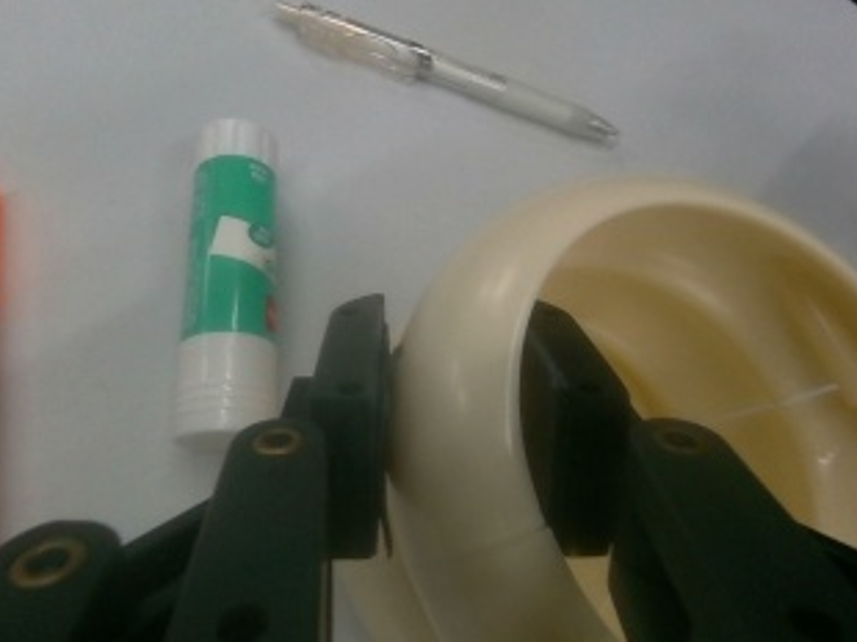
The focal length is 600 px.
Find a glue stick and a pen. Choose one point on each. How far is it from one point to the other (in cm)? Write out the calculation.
Glue stick: at (230, 297), depth: about 15.8 cm
Pen: at (341, 37), depth: about 23.2 cm
Difference in the image plane: about 10.5 cm
Depth difference = 23.2 - 15.8 = 7.4 cm
Straight-line distance = sqrt(difference in the image plane^2 + depth difference^2) = sqrt(10.5^2 + 7.4^2) = 12.8 cm
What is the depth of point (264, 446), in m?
0.068
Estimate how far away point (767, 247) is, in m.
0.098
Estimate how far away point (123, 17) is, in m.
0.217
